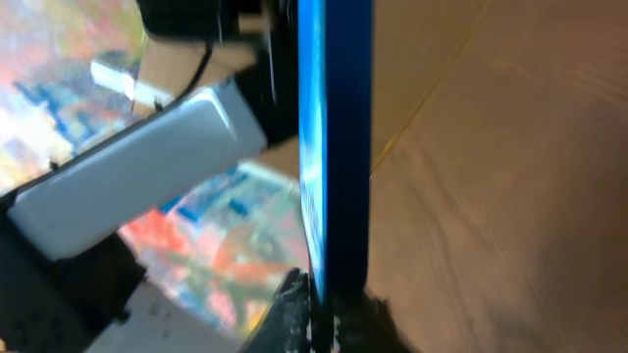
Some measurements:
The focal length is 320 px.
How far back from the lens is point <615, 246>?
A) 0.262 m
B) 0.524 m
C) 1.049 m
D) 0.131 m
A
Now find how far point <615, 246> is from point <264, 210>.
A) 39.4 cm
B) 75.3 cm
B
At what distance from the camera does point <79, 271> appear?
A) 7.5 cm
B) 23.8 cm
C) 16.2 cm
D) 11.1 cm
B
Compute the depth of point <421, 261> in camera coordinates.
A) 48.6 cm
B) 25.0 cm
A
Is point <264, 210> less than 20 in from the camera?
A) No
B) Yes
A
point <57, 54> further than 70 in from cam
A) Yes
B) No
B
